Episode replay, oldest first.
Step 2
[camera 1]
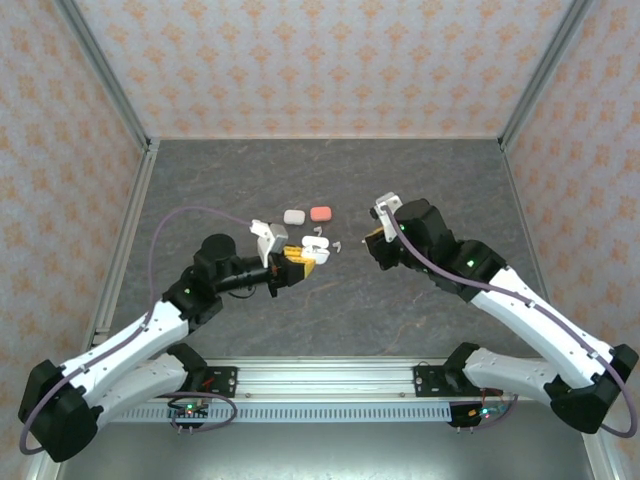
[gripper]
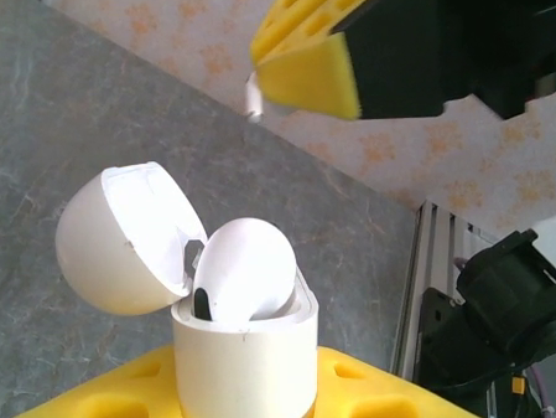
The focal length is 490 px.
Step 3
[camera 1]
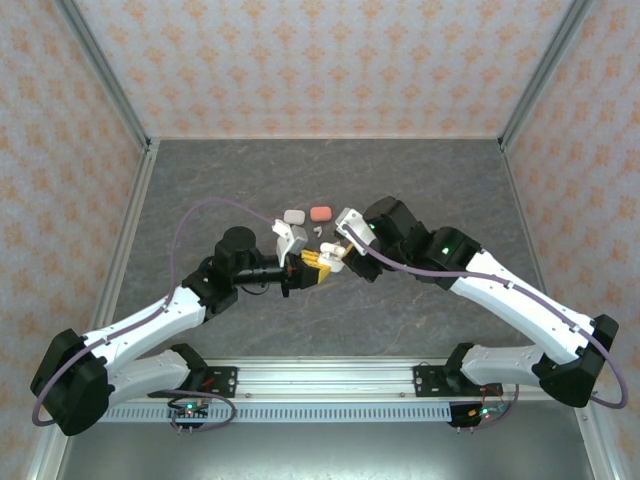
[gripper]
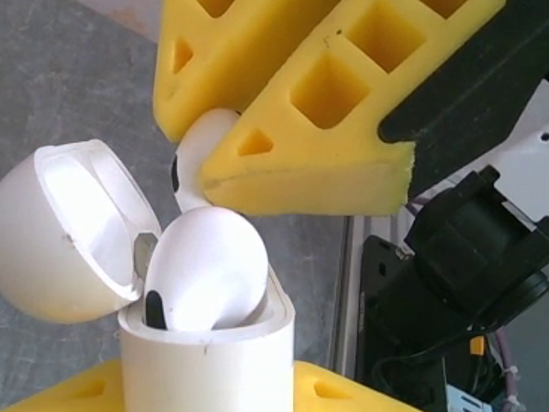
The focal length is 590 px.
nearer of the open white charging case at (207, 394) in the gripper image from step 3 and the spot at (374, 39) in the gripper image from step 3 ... the open white charging case at (207, 394) in the gripper image from step 3
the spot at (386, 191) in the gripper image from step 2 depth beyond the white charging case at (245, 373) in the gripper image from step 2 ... 70.6 centimetres
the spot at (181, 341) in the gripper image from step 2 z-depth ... 6.6 centimetres
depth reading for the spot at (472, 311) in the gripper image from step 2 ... 43.1 centimetres
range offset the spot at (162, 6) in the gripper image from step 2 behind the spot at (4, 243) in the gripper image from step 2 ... 36.2 centimetres
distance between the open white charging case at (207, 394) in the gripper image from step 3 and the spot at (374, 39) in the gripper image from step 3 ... 6.4 centimetres
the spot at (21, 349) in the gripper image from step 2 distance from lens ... 32.0 centimetres
